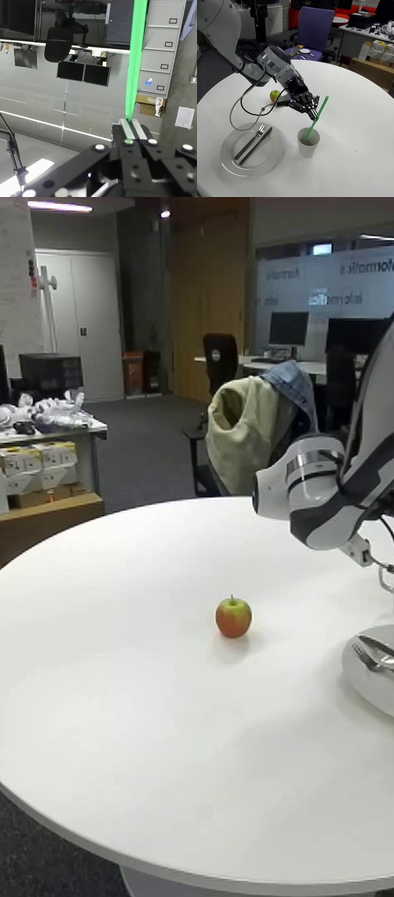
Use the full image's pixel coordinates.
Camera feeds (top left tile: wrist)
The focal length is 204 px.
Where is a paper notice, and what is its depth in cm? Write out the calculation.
Pixel: (184, 117)
Edges: (182, 127), (187, 107)
Apparent span = sqrt((187 - 182)^2 + (127 - 107)^2) = 21 px
Actual span ≈ 30.5 cm
Depth = focal length * actual span / apparent span = 204 * 30.5 / 21 = 296.3 cm
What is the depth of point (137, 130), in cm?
14.3
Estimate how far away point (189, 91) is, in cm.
289.3
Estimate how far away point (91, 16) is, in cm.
347.0
